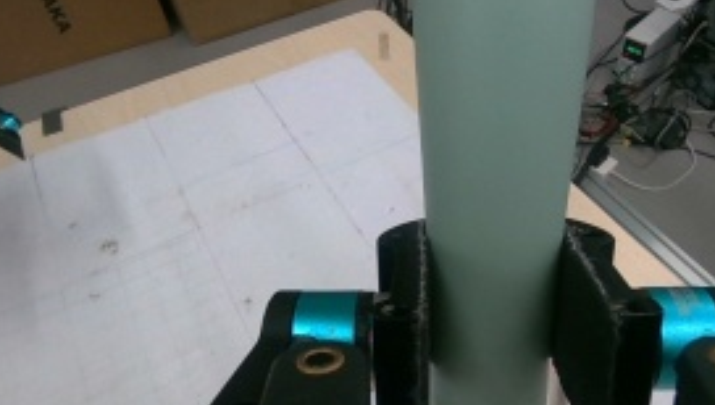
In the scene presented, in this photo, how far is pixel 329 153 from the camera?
0.609m

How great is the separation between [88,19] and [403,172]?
66.22 inches

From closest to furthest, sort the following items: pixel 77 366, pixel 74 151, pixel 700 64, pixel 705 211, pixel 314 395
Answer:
pixel 314 395
pixel 77 366
pixel 74 151
pixel 705 211
pixel 700 64

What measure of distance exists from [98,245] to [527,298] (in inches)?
21.25

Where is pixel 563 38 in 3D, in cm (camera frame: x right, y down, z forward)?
(2.7, -2.2, 7.4)

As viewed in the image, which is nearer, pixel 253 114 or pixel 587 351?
pixel 587 351

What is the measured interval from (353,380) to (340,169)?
0.528 meters

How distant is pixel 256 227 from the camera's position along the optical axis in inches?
21.62

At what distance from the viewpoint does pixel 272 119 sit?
659 mm

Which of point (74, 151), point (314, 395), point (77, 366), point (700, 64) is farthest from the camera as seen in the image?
point (700, 64)

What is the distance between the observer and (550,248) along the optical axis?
8.8cm

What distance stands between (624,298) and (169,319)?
1.531 feet

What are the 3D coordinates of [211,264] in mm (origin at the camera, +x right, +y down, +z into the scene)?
(-127, 56, 524)

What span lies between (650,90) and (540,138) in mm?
1767

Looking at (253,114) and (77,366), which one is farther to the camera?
(253,114)

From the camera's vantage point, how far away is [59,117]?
73.2cm

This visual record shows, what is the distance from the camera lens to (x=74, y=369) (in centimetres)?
46.8

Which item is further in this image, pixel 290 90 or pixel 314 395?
pixel 290 90

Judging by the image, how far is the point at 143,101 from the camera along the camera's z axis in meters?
0.730

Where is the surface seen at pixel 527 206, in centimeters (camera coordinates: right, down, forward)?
(2.5, 0.1, 8.2)

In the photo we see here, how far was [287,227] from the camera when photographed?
54.4 centimetres

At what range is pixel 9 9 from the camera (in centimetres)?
181.1

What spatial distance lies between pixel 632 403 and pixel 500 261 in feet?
0.090
